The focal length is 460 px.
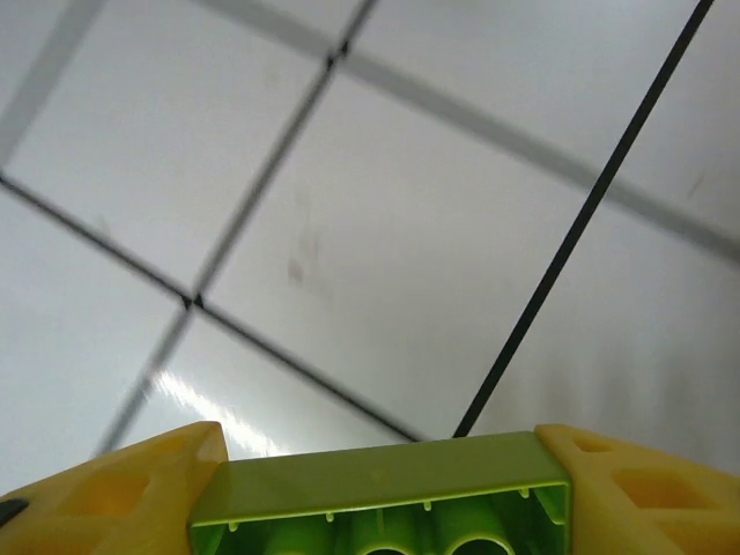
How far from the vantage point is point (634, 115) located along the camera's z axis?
14.7cm

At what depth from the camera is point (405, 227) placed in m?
0.153

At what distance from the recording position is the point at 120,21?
0.569 ft

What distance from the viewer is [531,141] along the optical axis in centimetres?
15.0

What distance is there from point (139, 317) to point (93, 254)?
0.030 m

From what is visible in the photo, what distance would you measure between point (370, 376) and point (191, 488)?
86 millimetres

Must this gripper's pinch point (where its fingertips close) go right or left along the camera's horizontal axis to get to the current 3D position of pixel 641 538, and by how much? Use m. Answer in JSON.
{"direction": "right", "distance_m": 0.030}

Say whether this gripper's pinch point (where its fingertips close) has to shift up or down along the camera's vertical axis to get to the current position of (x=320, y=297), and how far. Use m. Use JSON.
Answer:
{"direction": "up", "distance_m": 0.029}

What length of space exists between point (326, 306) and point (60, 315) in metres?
0.099

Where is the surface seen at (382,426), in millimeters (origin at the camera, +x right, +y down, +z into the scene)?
(4, 46, 148)

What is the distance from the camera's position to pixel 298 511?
0.063 m

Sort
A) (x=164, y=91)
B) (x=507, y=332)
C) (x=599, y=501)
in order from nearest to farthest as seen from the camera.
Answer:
(x=599, y=501) < (x=507, y=332) < (x=164, y=91)

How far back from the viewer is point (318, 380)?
151 millimetres

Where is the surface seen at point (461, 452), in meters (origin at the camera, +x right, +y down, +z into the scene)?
(0.015, 0.028, 0.074)

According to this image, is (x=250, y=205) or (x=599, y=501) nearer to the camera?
(x=599, y=501)

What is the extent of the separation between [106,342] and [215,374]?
1.69 inches

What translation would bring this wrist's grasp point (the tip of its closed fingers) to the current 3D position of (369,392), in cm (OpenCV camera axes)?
(-0.2, 0.2, 5.6)

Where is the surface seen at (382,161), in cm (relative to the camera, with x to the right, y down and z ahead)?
(0.4, -4.1, 15.6)

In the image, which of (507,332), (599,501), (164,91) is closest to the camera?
(599,501)

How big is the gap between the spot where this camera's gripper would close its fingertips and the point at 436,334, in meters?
0.061

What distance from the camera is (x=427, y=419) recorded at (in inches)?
5.75

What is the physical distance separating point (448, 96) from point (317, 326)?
9.0 centimetres

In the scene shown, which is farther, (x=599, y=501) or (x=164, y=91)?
(x=164, y=91)

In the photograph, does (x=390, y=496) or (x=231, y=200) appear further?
(x=231, y=200)

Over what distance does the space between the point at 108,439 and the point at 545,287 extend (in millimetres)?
157

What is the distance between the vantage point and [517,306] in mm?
146

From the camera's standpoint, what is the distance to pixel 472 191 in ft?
0.495
